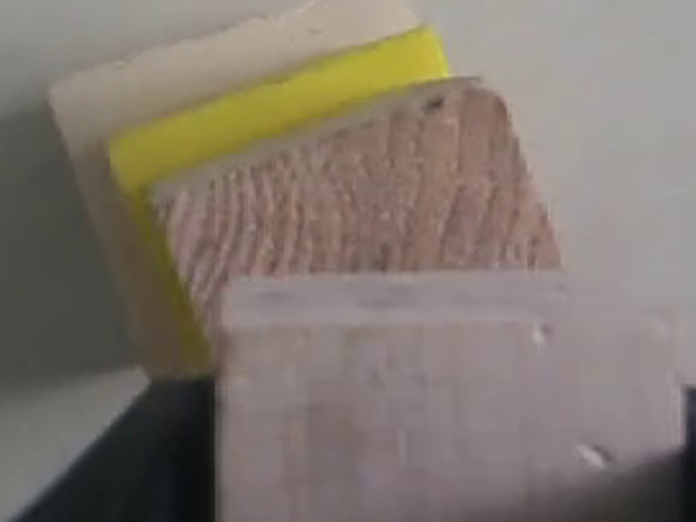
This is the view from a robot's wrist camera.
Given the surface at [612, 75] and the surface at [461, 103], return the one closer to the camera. the surface at [461, 103]
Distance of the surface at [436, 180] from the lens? 16.9 cm
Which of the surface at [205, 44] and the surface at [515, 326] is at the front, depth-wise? the surface at [515, 326]
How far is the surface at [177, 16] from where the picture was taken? 34.3 cm
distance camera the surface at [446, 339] 10.4 cm
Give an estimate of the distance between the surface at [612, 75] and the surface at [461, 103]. 20.7 cm
